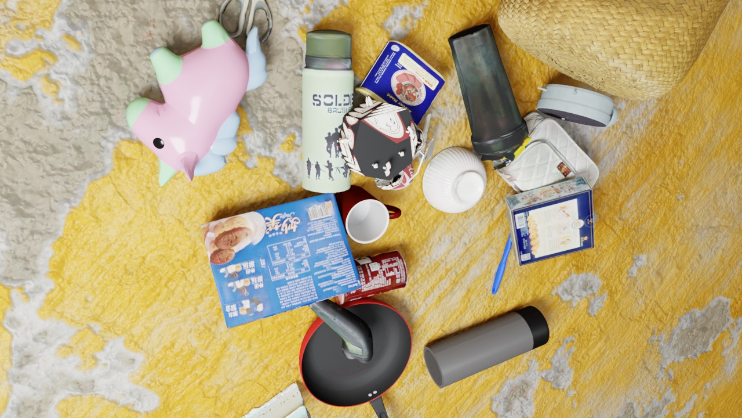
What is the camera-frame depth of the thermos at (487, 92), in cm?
87.4
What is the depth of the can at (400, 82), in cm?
83.1
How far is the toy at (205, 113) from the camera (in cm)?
71.4
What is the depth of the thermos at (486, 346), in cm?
105.2
